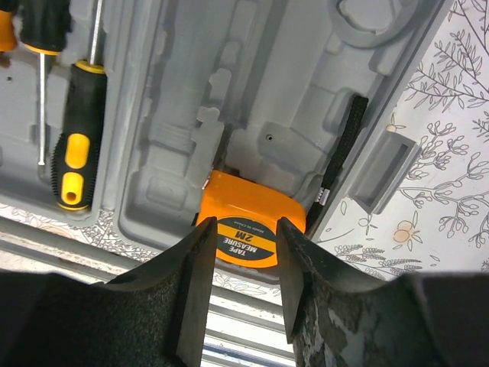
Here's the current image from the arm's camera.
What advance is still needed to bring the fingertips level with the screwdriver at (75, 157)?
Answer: 3.3 cm
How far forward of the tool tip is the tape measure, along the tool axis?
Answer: 1.6 cm
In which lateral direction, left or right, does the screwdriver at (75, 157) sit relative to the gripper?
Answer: Left
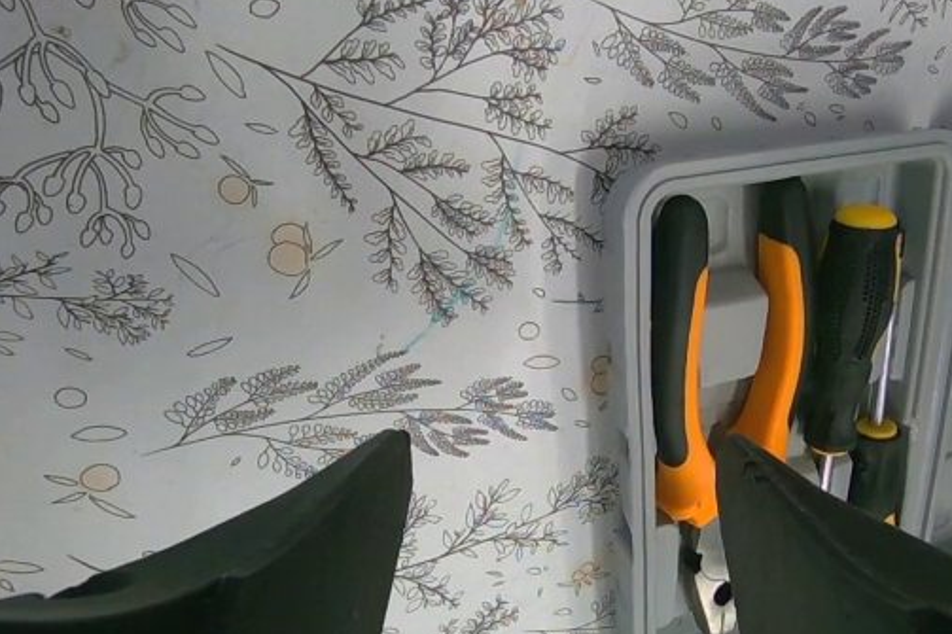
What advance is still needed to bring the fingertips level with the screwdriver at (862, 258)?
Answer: 7.9 cm
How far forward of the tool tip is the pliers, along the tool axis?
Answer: 7.2 cm
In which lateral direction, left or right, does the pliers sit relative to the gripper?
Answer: Right
